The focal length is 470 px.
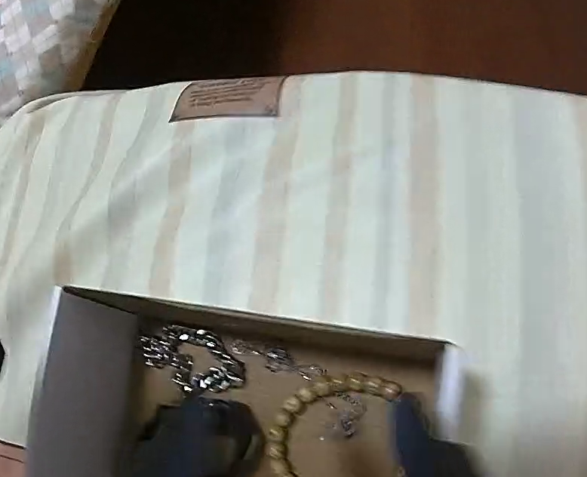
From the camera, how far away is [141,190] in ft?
0.935

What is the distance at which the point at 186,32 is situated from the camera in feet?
3.214

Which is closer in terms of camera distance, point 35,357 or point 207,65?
point 35,357

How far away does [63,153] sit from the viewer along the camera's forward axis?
1.063 ft

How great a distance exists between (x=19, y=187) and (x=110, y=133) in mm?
94

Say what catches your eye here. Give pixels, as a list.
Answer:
- wooden bead bracelet (339, 451)

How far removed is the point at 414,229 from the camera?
0.234m

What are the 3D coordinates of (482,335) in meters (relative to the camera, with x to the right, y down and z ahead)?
(0.091, 0.045, 0.208)

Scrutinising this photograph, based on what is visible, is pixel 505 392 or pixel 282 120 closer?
pixel 505 392

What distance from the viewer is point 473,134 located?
24.1 cm

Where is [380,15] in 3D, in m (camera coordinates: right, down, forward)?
(0.174, -0.456, 0.858)

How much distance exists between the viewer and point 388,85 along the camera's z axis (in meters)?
0.265

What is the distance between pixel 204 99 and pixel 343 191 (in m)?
0.117

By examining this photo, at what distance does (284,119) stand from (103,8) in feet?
1.154

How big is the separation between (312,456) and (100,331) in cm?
12.5

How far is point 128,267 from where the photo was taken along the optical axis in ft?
0.892

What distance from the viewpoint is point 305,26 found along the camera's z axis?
2.938ft

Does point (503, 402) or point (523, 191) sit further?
point (523, 191)
